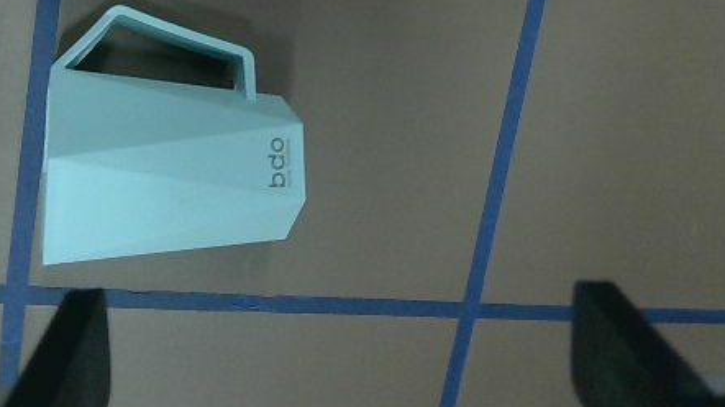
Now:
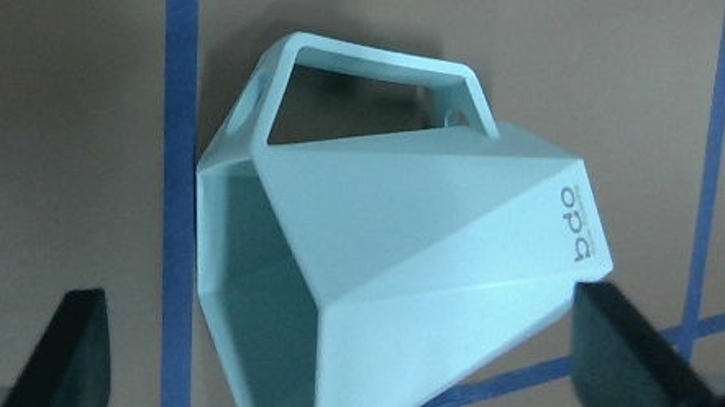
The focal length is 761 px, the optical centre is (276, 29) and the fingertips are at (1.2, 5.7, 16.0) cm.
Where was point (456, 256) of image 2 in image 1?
[165, 156]
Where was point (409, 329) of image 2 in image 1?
[119, 192]
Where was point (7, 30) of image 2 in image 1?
out of view
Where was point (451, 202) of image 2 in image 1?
[177, 126]
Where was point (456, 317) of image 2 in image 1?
[162, 196]
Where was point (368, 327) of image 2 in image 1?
[89, 182]
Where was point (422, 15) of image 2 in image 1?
[234, 11]
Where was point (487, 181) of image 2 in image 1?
[207, 118]
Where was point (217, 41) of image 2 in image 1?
[74, 2]
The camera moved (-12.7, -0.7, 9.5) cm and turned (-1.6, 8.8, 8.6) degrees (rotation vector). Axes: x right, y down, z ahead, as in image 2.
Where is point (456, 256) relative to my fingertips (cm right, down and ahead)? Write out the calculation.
In image 1: (165, 156)
Lens distortion: small
Corrected for the turn = (165, 156) rotated by (1.6, -8.8, -8.6) degrees = (63, 163)
Disparity in x = 63 - 456 = -393 px
Pixels from centre = 63 - 276 = -213 px
Depth = (focal length × move right - pixels from centre × move ahead) / disparity = (761 × (-12.7) - (-213) × 9.5) / (-393) = (-9664.7 - (-2023.5)) / (-393) = -7641.2 / (-393) = 19.4 cm
Right of the camera = (x - centre x) × depth / focal length = (456 - 276) × 19.4 / 761 = 4.6 cm
Down from the camera = (y - centre y) × depth / focal length = (256 - 29) × 19.4 / 761 = 5.8 cm
Offset = (right, down, depth) - fingertips = (4.6, 5.8, 19.4) - (1.2, 5.7, 16.0) = (3.4, 0.1, 3.4) cm
Would closing now pinch that exact spot? no
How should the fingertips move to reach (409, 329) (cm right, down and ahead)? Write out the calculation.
In image 1: (119, 192)
Lens distortion: small
Corrected for the turn = (119, 192) rotated by (1.6, -8.8, -8.6) degrees = (20, 208)
Disparity in x = 20 - 409 = -389 px
Pixels from centre = 20 - 276 = -256 px
Depth = (focal length × move right - pixels from centre × move ahead) / disparity = (761 × (-12.7) - (-256) × 9.5) / (-389) = (-9664.7 - (-2432)) / (-389) = -7232.7 / (-389) = 18.6 cm
Right of the camera = (x - centre x) × depth / focal length = (409 - 276) × 18.6 / 761 = 3.3 cm
Down from the camera = (y - centre y) × depth / focal length = (329 - 29) × 18.6 / 761 = 7.3 cm
Offset = (right, down, depth) - fingertips = (3.3, 7.3, 18.6) - (1.2, 5.7, 16.0) = (2.1, 1.6, 2.6) cm
Would closing now pinch that exact spot? no
